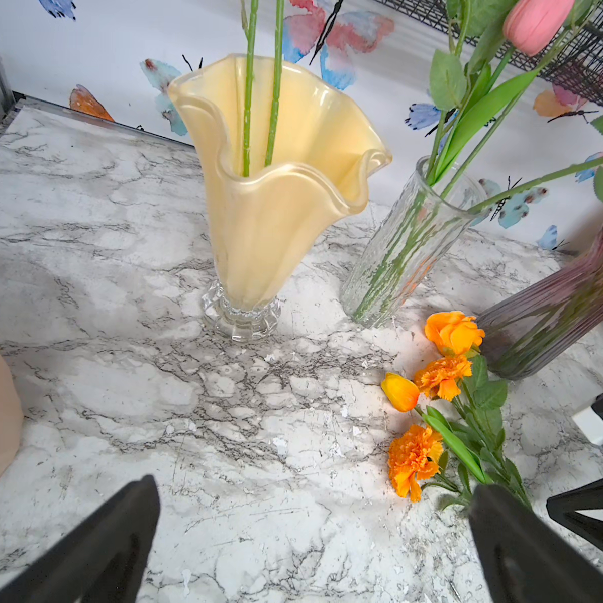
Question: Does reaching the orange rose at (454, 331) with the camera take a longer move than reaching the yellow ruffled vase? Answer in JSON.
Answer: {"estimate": "yes"}

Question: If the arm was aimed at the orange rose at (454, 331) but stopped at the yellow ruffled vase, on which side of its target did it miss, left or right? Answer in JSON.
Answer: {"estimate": "left"}

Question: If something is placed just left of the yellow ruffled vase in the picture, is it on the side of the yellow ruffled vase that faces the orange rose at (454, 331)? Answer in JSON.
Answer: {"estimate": "no"}

